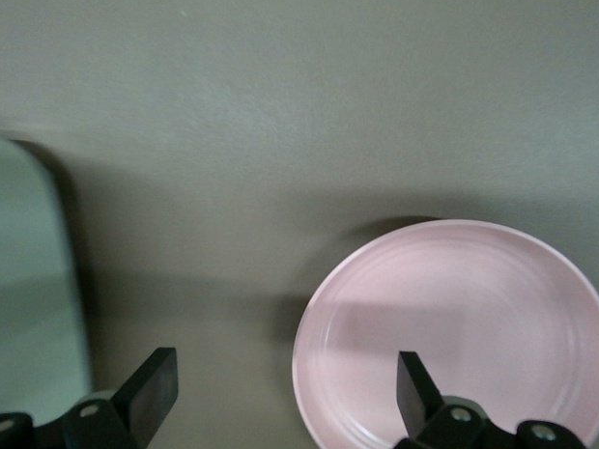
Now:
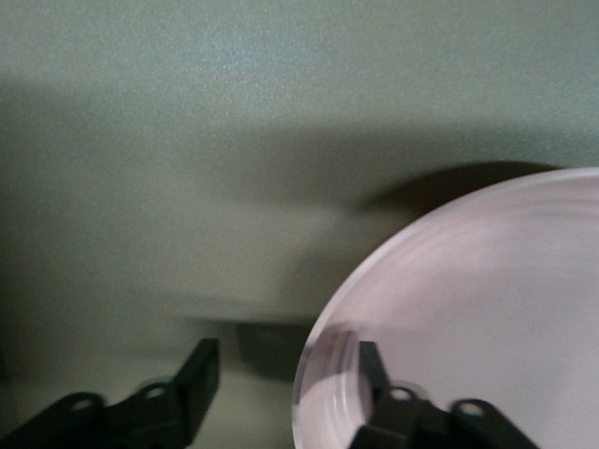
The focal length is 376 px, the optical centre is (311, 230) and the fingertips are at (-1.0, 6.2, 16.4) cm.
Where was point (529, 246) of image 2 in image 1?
[431, 264]
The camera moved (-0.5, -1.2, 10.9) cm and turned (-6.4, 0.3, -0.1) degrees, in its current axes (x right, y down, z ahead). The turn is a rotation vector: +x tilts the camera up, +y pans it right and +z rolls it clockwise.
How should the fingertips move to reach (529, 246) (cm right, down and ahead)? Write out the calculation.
Match in image 1: (431, 264)
Lens distortion: small
Corrected for the turn = (431, 264) rotated by (6.4, -0.3, 0.1) degrees = (428, 222)
Shift in x = 428 - 529 = -101 px
Pixels from centre = 428 - 311 = 117 px
Depth = (focal length · move right - pixels from centre · move ahead) / shift = (376 · (-0.5) - 117 · 10.9) / (-101) = (-188 - 1275.3) / (-101) = -1463.3 / (-101) = 14.5 cm
Right of the camera ≈ 8.5 cm
Down from the camera ≈ 0.7 cm
From the fingertips = (right, down, depth) - fingertips = (8.5, 0.7, 14.5) - (-1.0, 6.2, 16.4) = (9.5, -5.5, -1.9) cm
Would the fingertips close on that exact spot? no
